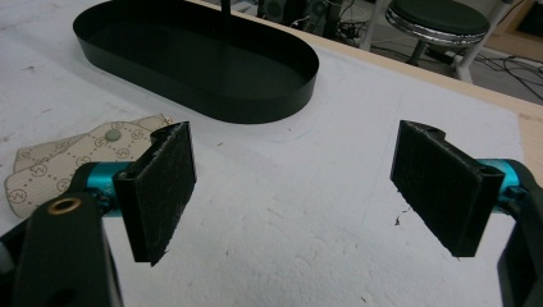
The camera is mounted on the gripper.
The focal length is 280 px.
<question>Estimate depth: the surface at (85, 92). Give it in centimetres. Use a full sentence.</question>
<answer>The estimated depth of the surface at (85, 92) from the camera is 27.7 cm.</answer>
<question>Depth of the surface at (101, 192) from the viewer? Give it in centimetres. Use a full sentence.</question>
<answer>The range from the camera to the surface at (101, 192) is 7.8 cm.</answer>
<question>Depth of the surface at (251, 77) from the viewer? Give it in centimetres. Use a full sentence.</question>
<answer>The camera is separated from the surface at (251, 77) by 32.0 cm.</answer>
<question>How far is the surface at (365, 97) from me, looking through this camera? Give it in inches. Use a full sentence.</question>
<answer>From where the picture was taken, the surface at (365, 97) is about 12.3 in away.</answer>
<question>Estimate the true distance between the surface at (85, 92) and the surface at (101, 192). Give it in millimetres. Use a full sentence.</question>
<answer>The real-world distance between the surface at (85, 92) and the surface at (101, 192) is approximately 253 mm.</answer>
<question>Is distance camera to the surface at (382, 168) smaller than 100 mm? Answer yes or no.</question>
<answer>No.</answer>
